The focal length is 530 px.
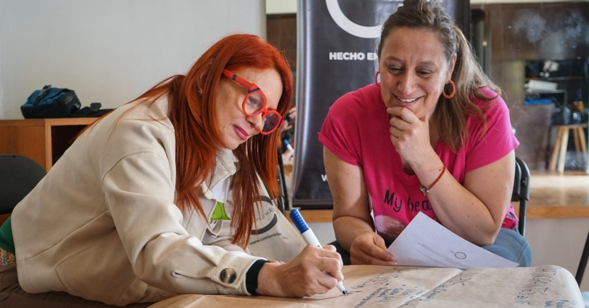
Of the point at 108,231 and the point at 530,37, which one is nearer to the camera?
the point at 108,231

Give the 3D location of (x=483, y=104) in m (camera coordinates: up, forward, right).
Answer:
(0.14, 1.51, 0.53)

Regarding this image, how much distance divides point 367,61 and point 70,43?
167 centimetres

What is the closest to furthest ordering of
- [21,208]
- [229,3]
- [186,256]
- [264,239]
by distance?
[186,256]
[21,208]
[264,239]
[229,3]

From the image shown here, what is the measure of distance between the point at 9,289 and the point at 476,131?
119cm

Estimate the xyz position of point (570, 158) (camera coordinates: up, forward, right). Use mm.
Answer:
(-31, 3318, 1715)

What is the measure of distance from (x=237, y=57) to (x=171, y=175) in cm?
30

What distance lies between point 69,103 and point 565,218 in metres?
2.51

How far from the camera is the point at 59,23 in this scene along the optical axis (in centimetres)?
292

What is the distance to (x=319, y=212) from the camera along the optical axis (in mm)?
2607

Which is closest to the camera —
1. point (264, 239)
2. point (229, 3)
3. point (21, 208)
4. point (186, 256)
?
point (186, 256)

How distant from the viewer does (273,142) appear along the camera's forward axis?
50.8 inches

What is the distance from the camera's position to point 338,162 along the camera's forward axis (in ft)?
4.99

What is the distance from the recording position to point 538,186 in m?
3.21

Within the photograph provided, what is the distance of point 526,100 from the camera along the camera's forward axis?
332cm

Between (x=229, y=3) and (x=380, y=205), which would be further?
(x=229, y=3)

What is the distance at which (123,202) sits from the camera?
0.86 m

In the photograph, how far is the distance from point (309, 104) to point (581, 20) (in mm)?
1929

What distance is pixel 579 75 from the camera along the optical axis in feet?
10.7

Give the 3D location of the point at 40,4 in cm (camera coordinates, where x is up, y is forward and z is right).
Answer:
(82, 291, -139)

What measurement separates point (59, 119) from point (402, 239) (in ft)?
6.21

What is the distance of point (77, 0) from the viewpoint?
2916mm

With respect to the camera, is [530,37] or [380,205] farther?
[530,37]
